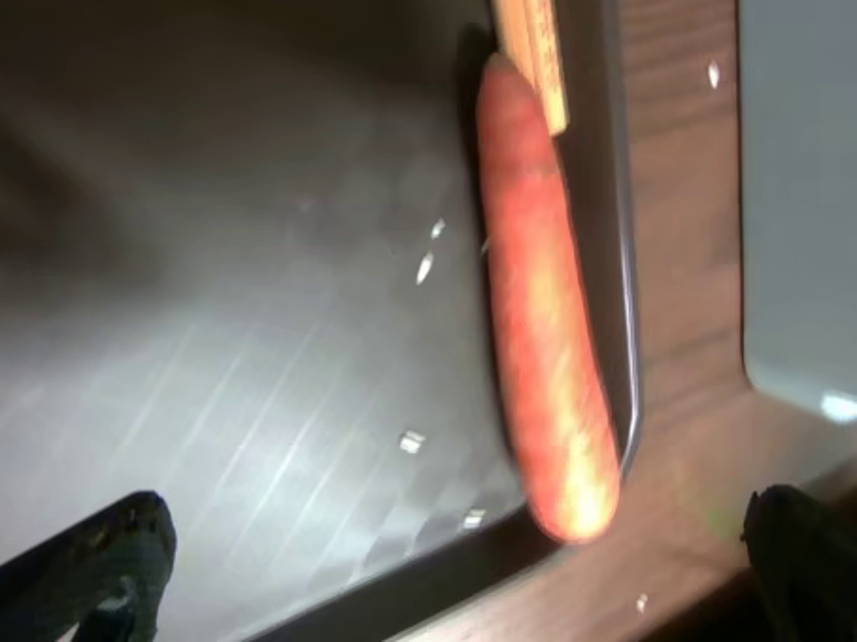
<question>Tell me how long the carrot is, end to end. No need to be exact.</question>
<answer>5 inches</answer>
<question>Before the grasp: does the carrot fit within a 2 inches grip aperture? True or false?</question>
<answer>true</answer>
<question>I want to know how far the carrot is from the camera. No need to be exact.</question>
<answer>6 inches</answer>
